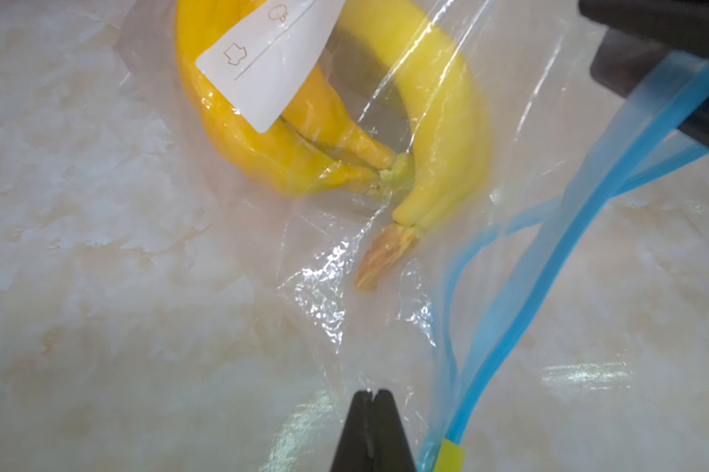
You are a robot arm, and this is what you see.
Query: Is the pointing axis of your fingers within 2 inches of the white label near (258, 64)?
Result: no
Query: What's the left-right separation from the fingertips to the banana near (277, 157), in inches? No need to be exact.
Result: left: 2 inches
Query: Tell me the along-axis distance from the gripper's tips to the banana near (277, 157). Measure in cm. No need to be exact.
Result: 10 centimeters
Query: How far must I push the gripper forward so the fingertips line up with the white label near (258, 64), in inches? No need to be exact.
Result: 4 inches
